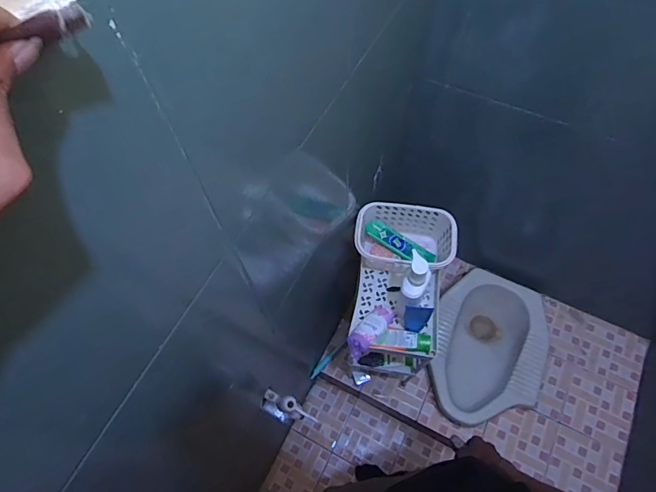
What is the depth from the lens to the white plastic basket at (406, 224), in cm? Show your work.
Opposite edges: (354, 235), (457, 239)
Actual span across the view ~ 25.5 cm
Apparent span = sqrt((457 - 354)**2 + (239 - 235)**2) = 103 px
Focal length ~ 420 px
Depth = focal length * actual span / apparent span = 420 * 25.5 / 103 = 104.0 cm
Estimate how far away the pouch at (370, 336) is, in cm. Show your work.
Opposite edges: (391, 309), (350, 356)
Actual span across the view ~ 14.7 cm
Apparent span = sqrt((391 - 350)**2 + (356 - 309)**2) = 62 px
Depth = focal length * actual span / apparent span = 420 * 14.7 / 62 = 99.6 cm
